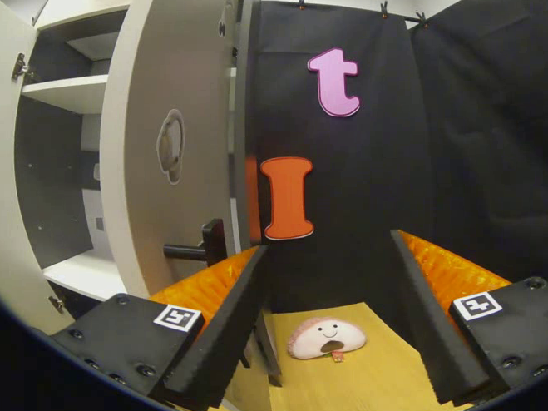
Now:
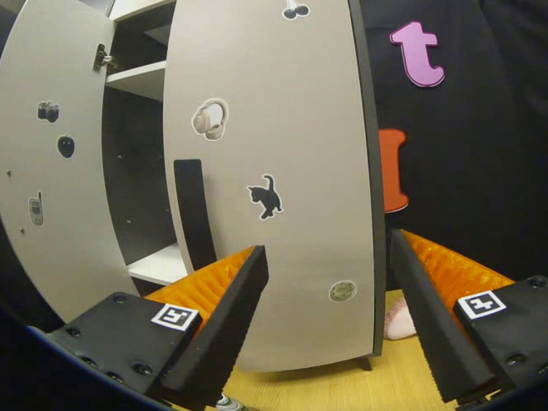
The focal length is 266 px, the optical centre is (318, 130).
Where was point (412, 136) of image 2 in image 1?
[319, 165]
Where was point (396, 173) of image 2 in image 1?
[301, 201]
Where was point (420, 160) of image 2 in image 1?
[325, 189]
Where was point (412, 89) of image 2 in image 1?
[323, 118]
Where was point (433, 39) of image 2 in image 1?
[353, 68]
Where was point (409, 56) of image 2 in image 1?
[324, 85]
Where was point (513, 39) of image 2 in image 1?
[439, 71]
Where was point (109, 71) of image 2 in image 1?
[26, 81]
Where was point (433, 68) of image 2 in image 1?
[349, 98]
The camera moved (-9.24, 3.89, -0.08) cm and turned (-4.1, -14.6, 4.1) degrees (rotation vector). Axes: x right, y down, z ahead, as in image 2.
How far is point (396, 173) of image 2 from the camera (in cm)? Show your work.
In image 1: (301, 201)
Lens distortion: too large to triangulate
Depth by eye ≈ 88.8 cm
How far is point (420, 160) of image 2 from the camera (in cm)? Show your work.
In image 1: (325, 189)
Lens distortion: too large to triangulate
Depth by eye ≈ 87.8 cm
